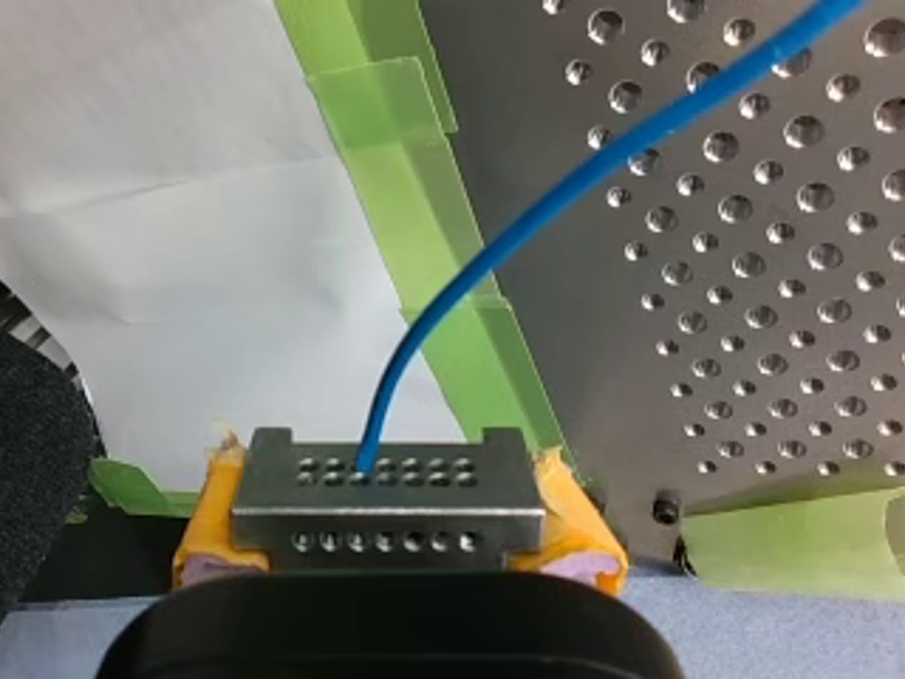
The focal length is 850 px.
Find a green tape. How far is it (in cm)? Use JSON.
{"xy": [798, 547], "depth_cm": 31.3}
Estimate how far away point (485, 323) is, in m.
0.309
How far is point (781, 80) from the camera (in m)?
0.211
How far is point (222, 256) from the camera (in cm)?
34.8
